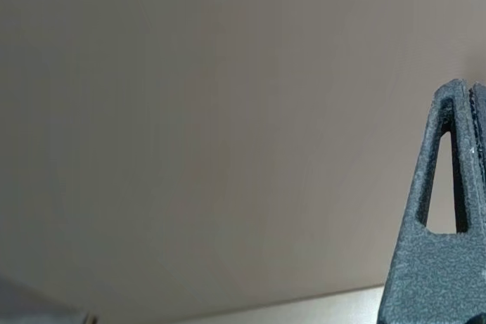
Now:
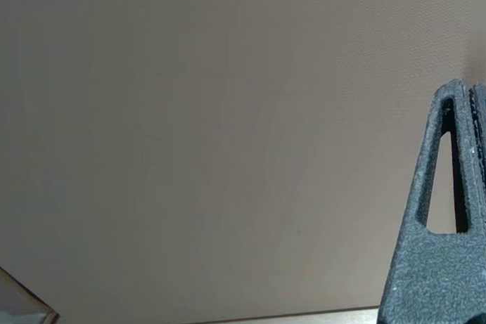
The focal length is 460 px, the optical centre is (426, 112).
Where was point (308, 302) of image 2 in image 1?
[330, 286]
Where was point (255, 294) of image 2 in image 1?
[279, 285]
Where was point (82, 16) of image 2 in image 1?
[56, 79]
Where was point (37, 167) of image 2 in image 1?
[46, 210]
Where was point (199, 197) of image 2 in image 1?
[211, 218]
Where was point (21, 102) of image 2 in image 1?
[14, 159]
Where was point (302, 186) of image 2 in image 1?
[311, 198]
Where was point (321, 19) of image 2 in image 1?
[308, 55]
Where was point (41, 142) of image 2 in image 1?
[44, 190]
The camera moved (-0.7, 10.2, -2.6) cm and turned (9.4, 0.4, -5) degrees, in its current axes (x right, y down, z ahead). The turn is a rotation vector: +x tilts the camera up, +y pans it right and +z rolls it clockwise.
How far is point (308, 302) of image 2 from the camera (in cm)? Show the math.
Same point in image 1: (330, 286)
Lens distortion: small
Corrected for the turn = (330, 286) rotated by (-9.4, -0.4, 5) degrees = (299, 369)
Shift in y = 369 - 302 = 67 px
Pixels from centre = 369 - 112 = 257 px
Depth = (focal length * move down - pixels from centre * move ahead) / shift = (460 * 10.2 - 257 * (-2.6)) / 67 = (4692 - (-668.2)) / 67 = 5360.2 / 67 = 80.0 cm
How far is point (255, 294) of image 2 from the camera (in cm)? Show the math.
Same point in image 1: (279, 285)
Lens distortion: small
Corrected for the turn = (279, 285) rotated by (-9.4, -0.4, 5) degrees = (245, 363)
Shift in y = 363 - 294 = 69 px
Pixels from centre = 363 - 112 = 251 px
Depth = (focal length * move down - pixels from centre * move ahead) / shift = (460 * 10.2 - 251 * (-2.6)) / 69 = (4692 - (-652.6)) / 69 = 5344.6 / 69 = 77.5 cm
